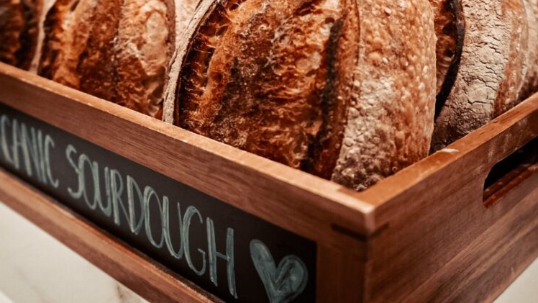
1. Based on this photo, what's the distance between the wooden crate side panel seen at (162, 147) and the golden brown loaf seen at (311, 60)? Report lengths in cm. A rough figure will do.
I get 10 centimeters.
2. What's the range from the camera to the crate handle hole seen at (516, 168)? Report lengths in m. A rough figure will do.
0.52 meters, roughly.
